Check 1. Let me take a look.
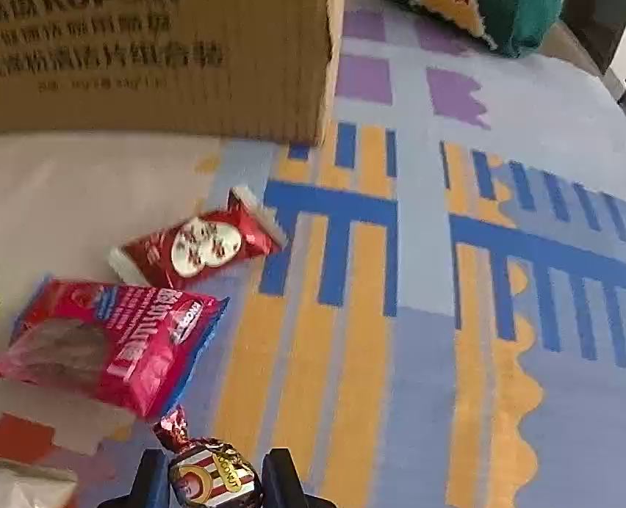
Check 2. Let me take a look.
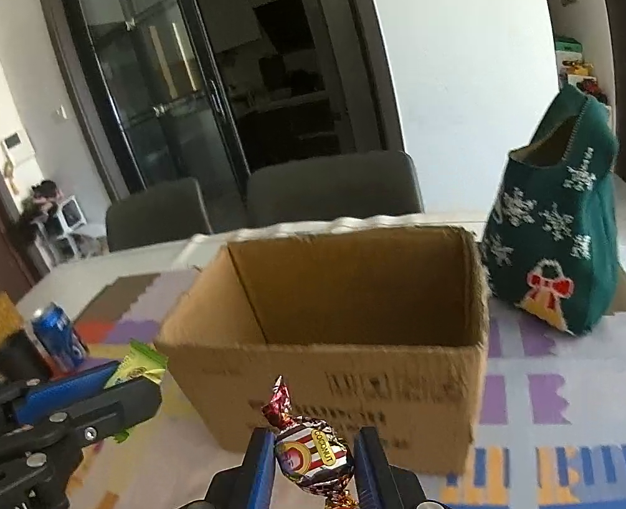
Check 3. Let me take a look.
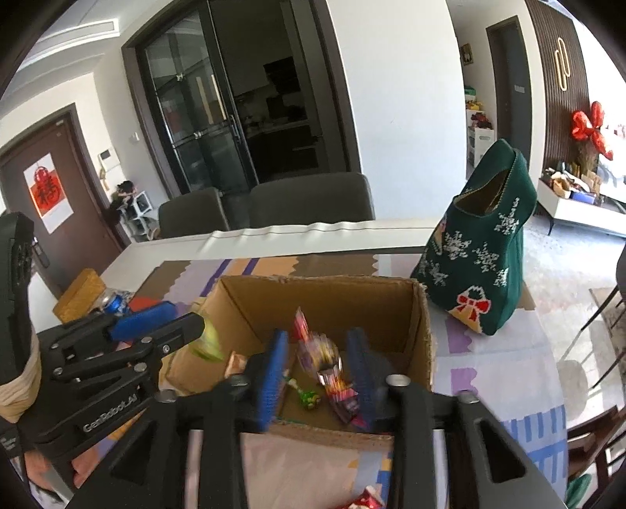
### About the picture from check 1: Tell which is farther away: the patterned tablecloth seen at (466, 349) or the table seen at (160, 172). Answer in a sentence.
It would be the table.

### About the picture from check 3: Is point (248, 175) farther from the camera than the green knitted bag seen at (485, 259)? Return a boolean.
true

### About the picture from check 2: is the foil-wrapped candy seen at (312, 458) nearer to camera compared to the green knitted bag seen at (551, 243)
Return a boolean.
true

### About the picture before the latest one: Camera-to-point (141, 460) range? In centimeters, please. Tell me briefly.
34.2 cm or so.

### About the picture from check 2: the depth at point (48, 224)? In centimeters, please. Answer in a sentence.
Its depth is about 191.1 cm.

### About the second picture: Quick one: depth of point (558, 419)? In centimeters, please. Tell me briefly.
Depth: 27.3 cm.

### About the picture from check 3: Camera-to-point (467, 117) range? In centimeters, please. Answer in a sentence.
The depth is 239.7 cm.

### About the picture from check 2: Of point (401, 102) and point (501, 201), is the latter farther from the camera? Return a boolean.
false

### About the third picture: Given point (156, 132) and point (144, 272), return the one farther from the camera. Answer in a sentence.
Point (156, 132) is the farther one.

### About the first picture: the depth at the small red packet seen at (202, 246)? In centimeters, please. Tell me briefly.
Roughly 16.3 cm from the viewpoint.

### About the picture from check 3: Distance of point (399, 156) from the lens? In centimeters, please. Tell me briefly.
Somewhere near 113.0 cm.

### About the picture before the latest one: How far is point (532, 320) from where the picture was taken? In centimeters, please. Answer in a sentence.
It's about 39.1 cm away.

